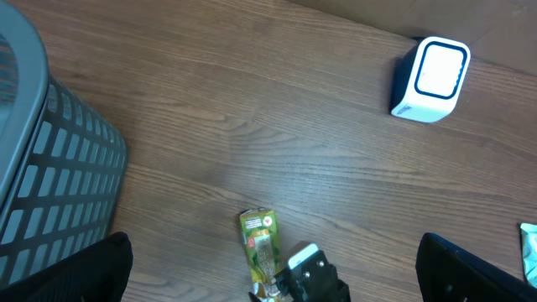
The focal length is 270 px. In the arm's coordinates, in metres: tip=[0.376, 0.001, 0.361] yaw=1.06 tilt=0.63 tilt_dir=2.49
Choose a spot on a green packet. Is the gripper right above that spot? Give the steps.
Green packet: pixel (258, 218)
Where the gripper would land: (245, 209)
Offset right in the image ≈ 0.019 m
Offset up in the image ≈ -0.013 m
Image right, in the arm's axes = (cos(yaw), sin(yaw)) = (cos(1.06), sin(1.06)) = (0.489, 0.872)
Image up, in the arm's axes = (-sin(yaw), cos(yaw)) = (-0.872, 0.489)
Move = offset right · image right + offset up · image up = 0.019 · (0.489, 0.872) + (-0.013) · (-0.872, 0.489) = (0.021, 0.010) m
Goal = tip + move = (0.376, 0.001) + (0.021, 0.010) = (0.397, 0.011) m
Length of the move = √(0.021² + 0.010²) = 0.023 m
Lined up (within 0.02 m)? 0.023 ≥ 0.02, so no
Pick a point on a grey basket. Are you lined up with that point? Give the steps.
Grey basket: pixel (64, 154)
Where the gripper would land: (245, 209)
Offset right in the image ≈ -0.175 m
Offset up in the image ≈ 0.054 m
Image right, in the arm's axes = (cos(yaw), sin(yaw)) = (cos(1.06), sin(1.06)) = (0.489, 0.872)
Image up, in the arm's axes = (-sin(yaw), cos(yaw)) = (-0.872, 0.489)
Move = offset right · image right + offset up · image up = -0.175 · (0.489, 0.872) + 0.054 · (-0.872, 0.489) = (-0.133, -0.126) m
Goal = tip + move = (0.376, 0.001) + (-0.133, -0.126) = (0.243, -0.125) m
Length of the move = √((-0.133)² + (-0.126)²) = 0.183 m
Lined up (within 0.02 m)? 0.183 ≥ 0.02, so no
